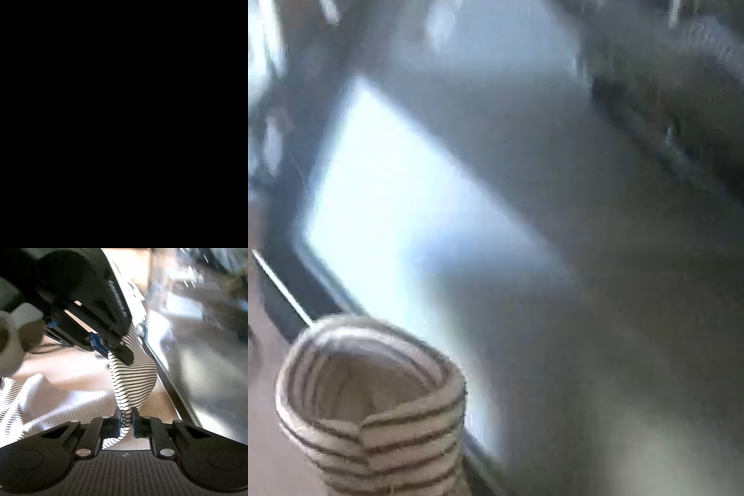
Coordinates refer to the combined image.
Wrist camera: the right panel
Checking: how far is the spot at pixel (412,136) from my camera right now?
(1) 7.1in
(2) 10.5in
Answer: (2)
What's the z-distance of the spot at pixel (454,291) from the camera?
(1) 10.4in
(2) 5.5in
Answer: (1)
Give the depth of the spot at pixel (575,25) relative to the camera.
(1) 10.5in
(2) 5.8in
(3) 19.1in
Answer: (1)
Is the separation between the spot at pixel (299,276) and the camera under 20in?
(1) Yes
(2) No
Answer: (1)
Range to the spot at pixel (305,91)?
(1) 7.2in
(2) 11.3in
(3) 17.8in
Answer: (2)
Can you see whether the spot at pixel (569,333) or the spot at pixel (276,325) is farther from the camera?
(1) the spot at pixel (276,325)
(2) the spot at pixel (569,333)
Answer: (1)
